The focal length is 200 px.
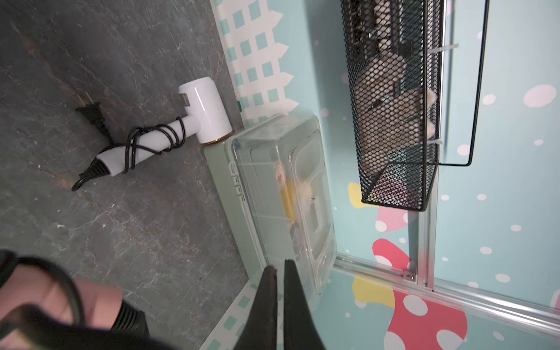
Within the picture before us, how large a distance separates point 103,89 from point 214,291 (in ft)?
1.468

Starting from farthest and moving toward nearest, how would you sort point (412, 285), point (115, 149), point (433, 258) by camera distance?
point (412, 285)
point (433, 258)
point (115, 149)

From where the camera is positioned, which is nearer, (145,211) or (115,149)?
(115,149)

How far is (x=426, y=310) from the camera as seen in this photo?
0.453m

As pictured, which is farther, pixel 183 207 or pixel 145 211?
pixel 183 207

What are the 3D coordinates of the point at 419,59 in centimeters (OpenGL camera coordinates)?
(15.3, 10.9, -20.8)

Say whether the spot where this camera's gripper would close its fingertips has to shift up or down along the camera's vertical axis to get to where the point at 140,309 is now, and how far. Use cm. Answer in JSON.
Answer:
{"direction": "down", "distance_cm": 18.2}

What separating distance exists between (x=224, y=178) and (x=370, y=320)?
18.24 inches

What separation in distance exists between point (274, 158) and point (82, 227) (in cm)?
30.1

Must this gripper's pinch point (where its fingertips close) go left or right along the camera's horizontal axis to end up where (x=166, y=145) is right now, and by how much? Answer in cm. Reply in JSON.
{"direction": "left", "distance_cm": 18.8}

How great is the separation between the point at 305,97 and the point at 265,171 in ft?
0.737

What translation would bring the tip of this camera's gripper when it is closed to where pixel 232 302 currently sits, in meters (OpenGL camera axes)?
(-0.119, -0.293, -0.446)

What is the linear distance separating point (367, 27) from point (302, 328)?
28.0 centimetres

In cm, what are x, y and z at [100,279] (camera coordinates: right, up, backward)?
(-27.2, -16.0, -30.4)

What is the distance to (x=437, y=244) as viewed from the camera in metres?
0.449

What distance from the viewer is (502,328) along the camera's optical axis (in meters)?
0.395

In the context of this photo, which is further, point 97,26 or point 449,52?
point 449,52

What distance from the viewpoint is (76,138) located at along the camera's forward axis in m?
0.279

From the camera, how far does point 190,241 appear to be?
425mm

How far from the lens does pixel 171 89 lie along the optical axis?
0.387m

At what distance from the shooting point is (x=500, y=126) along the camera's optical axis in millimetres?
328

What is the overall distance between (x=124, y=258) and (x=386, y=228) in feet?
1.845

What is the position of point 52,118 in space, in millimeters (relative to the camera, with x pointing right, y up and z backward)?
(-297, 63, -260)

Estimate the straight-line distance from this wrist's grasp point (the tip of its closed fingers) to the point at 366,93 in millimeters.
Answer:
243

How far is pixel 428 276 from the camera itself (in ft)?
1.502

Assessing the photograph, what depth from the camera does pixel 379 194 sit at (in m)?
0.296

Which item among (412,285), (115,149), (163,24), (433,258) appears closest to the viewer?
(115,149)
